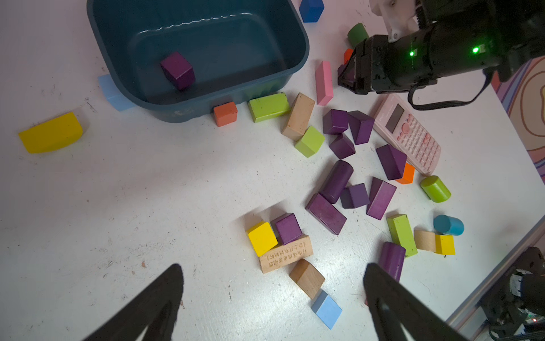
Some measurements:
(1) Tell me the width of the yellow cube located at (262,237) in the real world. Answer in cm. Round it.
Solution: The yellow cube located at (262,237) is roughly 3 cm across.
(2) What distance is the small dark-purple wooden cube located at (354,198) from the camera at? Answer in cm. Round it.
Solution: From the lens, the small dark-purple wooden cube located at (354,198) is about 28 cm away.
